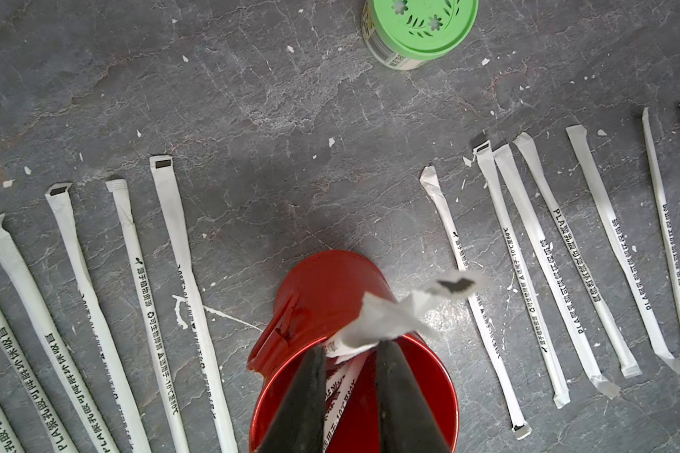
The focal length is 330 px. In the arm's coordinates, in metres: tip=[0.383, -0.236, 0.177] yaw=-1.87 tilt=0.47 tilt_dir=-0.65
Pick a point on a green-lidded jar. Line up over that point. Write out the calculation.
Green-lidded jar: at (420, 8)
Where the gripper would land: (316, 244)
Error right in the image ~ 0.061 m
Error up in the image ~ 0.145 m
Image right, in the arm's axes = (cos(yaw), sin(yaw)) = (cos(-1.87), sin(-1.87)) = (-0.295, -0.956)
Image up, in the arm's axes = (-sin(yaw), cos(yaw)) = (0.956, -0.295)
Move = error right * image right + error up * image up = 0.061 * (-0.295, -0.956) + 0.145 * (0.956, -0.295) = (0.121, -0.101) m
Target = tip + move = (0.383, -0.236) + (0.121, -0.101) = (0.504, -0.337) m
Distance to move = sqrt(0.121**2 + (-0.101)**2) = 0.158 m
Lined up before moving (within 0.02 m)? 0.158 >= 0.02, so no
